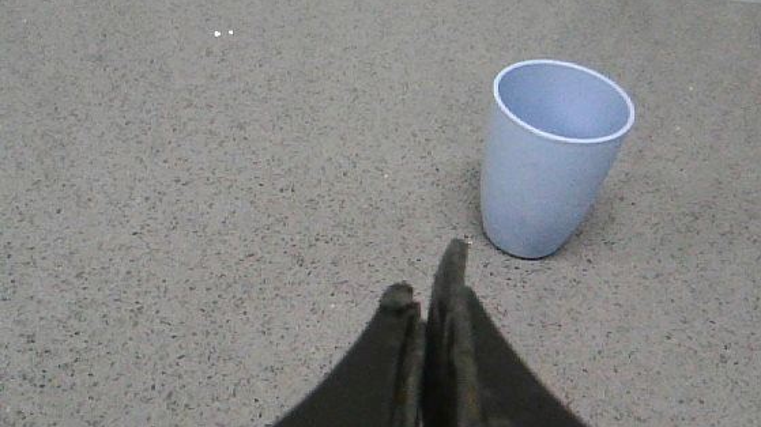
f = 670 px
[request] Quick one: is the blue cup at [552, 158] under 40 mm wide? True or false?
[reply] False.
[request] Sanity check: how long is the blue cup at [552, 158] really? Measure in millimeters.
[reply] About 118 mm.
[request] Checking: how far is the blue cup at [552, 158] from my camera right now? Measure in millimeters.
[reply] 346 mm or so.
